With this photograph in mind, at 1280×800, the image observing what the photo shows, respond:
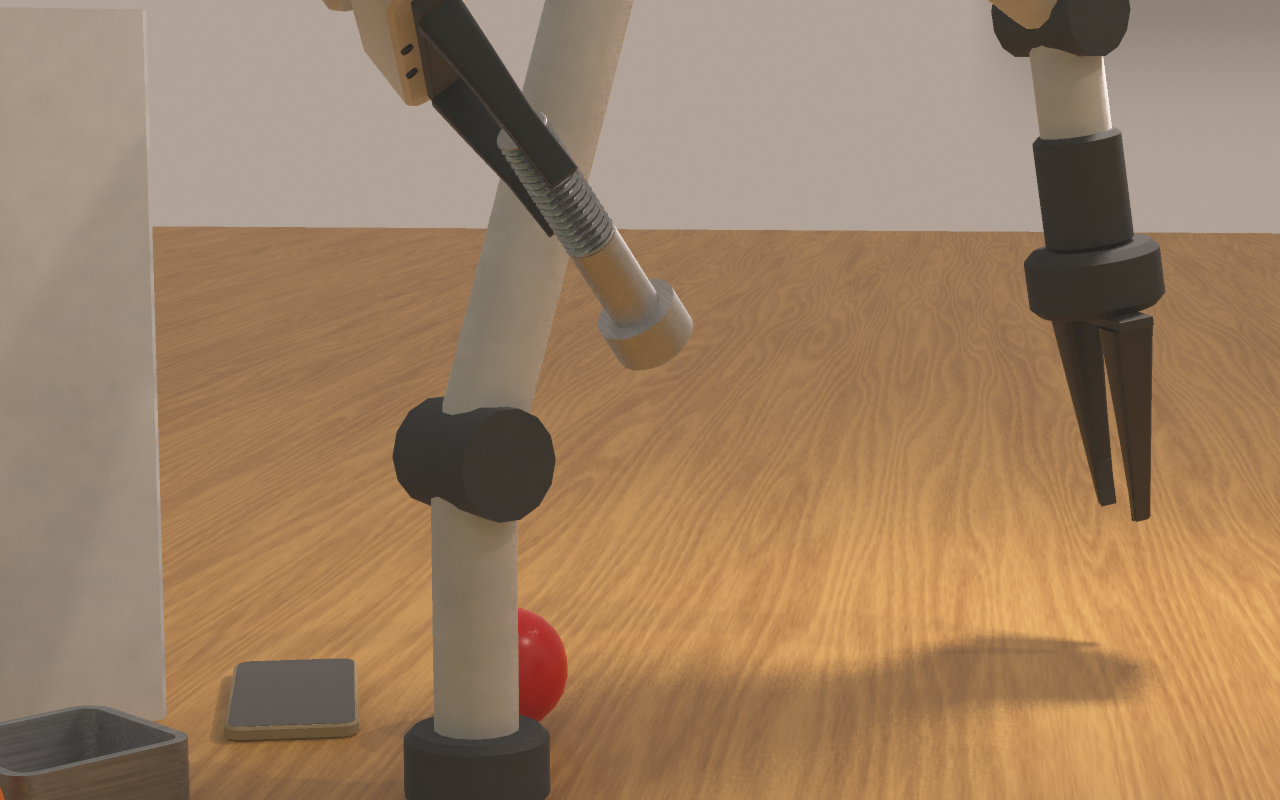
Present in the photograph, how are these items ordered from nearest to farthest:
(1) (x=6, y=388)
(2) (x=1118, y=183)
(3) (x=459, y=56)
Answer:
(3) (x=459, y=56), (1) (x=6, y=388), (2) (x=1118, y=183)

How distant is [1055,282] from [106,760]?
23.38 inches

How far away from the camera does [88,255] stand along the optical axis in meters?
1.219

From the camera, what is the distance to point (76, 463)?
1228 millimetres

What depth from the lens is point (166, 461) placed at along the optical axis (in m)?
2.135

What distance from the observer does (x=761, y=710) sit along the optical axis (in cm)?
128.4

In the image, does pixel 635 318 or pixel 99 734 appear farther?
pixel 99 734

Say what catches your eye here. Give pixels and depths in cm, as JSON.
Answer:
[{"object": "phone", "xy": [293, 700], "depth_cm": 127.5}]

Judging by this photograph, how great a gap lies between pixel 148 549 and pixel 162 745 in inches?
7.01

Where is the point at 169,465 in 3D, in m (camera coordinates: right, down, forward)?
(-0.419, 0.058, 2.112)

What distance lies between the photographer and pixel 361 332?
3237 millimetres

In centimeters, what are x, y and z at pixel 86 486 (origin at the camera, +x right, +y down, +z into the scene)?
(-28.7, 4.5, 123.2)

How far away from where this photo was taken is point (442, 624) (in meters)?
1.100

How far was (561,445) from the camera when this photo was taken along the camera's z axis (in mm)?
2224

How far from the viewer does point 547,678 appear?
1.223 m

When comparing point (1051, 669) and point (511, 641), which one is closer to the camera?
point (511, 641)

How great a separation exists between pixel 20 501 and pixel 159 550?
8.2 cm

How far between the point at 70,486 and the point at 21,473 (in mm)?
27
